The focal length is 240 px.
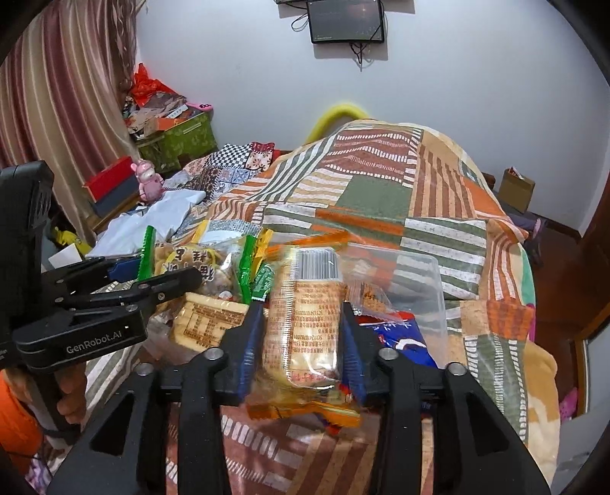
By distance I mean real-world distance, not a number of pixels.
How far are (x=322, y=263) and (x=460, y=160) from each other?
1.970ft

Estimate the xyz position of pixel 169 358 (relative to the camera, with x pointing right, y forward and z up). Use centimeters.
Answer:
(-12.6, 19.0, -10.4)

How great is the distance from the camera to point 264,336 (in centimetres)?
10.3

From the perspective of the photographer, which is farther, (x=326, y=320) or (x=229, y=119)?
(x=229, y=119)

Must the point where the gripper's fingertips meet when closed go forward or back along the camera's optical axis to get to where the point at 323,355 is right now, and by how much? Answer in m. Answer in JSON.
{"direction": "back", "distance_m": 0.035}

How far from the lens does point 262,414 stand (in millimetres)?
92

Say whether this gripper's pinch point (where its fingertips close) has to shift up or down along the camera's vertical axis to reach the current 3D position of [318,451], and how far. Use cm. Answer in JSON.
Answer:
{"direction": "down", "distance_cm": 11.5}

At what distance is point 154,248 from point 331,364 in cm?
16.9

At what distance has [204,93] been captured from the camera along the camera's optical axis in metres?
1.358

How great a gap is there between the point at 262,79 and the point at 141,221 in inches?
45.20

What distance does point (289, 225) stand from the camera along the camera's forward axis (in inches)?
12.37

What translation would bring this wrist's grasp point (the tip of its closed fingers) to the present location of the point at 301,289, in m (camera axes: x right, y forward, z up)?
(0.001, -0.015, 0.019)

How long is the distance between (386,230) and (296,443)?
0.251 m

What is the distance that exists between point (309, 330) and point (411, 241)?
21.8 cm

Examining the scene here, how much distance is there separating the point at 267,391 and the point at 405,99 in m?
1.441

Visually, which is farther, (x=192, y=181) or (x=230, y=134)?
(x=230, y=134)

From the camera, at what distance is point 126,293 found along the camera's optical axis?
0.346ft

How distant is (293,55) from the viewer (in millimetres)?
1023

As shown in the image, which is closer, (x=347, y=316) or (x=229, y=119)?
(x=347, y=316)

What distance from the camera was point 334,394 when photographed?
3.51 inches

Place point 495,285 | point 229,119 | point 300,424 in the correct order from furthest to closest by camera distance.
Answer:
point 229,119 → point 495,285 → point 300,424

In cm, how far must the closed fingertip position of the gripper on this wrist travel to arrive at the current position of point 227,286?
6.8

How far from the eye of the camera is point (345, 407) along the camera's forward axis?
0.285 feet

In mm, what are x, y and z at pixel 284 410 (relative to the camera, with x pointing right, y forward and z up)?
(-6, 91, -72)

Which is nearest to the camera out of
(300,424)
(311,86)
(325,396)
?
(325,396)

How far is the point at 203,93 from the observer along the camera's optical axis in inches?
53.44

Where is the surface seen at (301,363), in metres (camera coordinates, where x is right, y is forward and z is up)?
(0.001, 0.093, -0.047)
